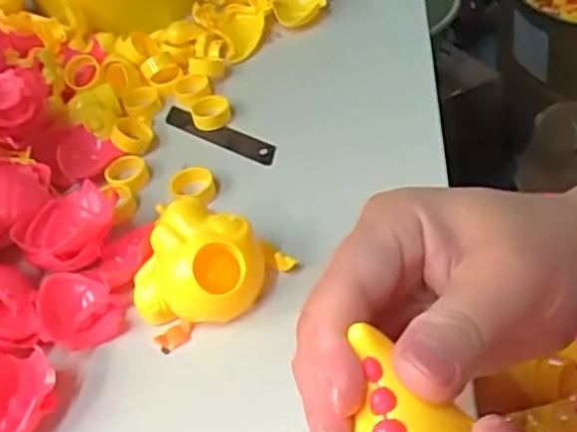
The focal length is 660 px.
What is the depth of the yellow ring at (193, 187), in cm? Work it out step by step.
Edge pixels: (169, 185), (217, 185)
True span ≈ 2.8 cm
Span in the image = 217 - 169 = 48 px
Depth = focal length · true span / span in the image = 660 · 2.8 / 48 = 38.5 cm
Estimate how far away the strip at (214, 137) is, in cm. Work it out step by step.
Edge pixels: (167, 113), (273, 157)
True span ≈ 7.6 cm
Span in the image = √((273 - 167)² + (157 - 113)²) = 115 px
Depth = focal length · true span / span in the image = 660 · 7.6 / 115 = 43.6 cm
